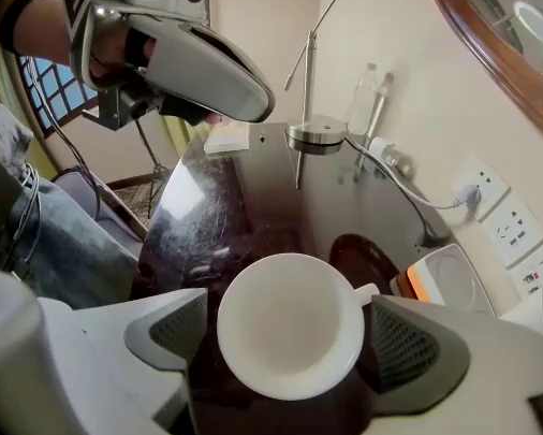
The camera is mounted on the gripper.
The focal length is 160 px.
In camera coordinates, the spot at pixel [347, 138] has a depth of 43.1 cm.
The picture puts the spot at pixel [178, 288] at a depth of 18.8 cm.
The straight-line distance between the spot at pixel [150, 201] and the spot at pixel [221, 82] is 164.0 cm.
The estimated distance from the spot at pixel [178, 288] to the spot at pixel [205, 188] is 18.6 cm.
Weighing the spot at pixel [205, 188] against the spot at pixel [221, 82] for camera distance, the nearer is the spot at pixel [221, 82].
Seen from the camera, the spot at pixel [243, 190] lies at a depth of 29.4 cm.
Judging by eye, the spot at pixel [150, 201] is 130.9 cm from the camera.
